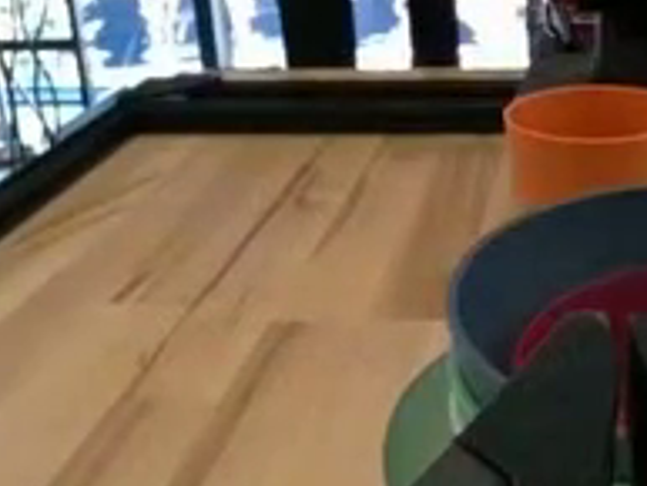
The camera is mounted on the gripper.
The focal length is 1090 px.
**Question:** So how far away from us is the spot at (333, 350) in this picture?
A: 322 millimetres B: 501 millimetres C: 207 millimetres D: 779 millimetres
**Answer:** B

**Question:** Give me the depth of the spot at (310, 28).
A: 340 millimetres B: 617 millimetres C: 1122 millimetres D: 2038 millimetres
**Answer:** C

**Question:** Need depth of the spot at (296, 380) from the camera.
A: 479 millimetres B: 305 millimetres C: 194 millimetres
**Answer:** A

